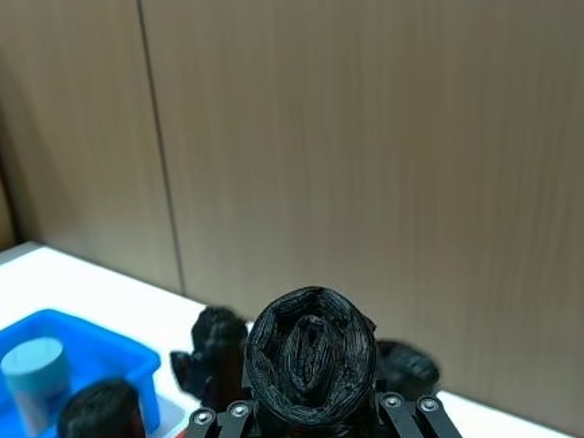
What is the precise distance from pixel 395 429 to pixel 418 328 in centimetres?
38.2

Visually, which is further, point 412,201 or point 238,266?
point 238,266

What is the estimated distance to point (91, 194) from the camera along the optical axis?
745 millimetres

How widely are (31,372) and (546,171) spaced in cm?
43.0

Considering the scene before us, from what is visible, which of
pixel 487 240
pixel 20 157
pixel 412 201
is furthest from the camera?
pixel 20 157

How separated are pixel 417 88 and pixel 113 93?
39.1 cm

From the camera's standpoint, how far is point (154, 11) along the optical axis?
0.555 meters

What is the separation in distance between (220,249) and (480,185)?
1.037ft

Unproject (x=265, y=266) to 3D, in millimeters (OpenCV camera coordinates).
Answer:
(-29, 51, 585)

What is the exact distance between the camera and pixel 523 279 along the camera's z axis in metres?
0.416

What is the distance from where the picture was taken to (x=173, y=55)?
22.11 inches

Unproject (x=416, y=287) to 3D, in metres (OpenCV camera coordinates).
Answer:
(0.112, 0.062, 0.480)

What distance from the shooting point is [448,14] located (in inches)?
14.91

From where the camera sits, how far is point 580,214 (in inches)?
14.68

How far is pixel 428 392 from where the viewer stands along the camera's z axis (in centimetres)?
26.6

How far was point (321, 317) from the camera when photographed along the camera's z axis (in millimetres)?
140

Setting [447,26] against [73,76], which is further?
[73,76]

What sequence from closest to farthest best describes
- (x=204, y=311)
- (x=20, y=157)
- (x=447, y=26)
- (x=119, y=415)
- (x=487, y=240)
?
(x=119, y=415)
(x=204, y=311)
(x=447, y=26)
(x=487, y=240)
(x=20, y=157)

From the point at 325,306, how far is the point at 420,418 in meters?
0.036

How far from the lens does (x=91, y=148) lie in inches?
27.78

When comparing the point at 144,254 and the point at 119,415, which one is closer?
the point at 119,415

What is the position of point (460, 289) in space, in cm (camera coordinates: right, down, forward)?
(14.4, 6.0, 45.4)

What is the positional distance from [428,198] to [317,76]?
144 millimetres
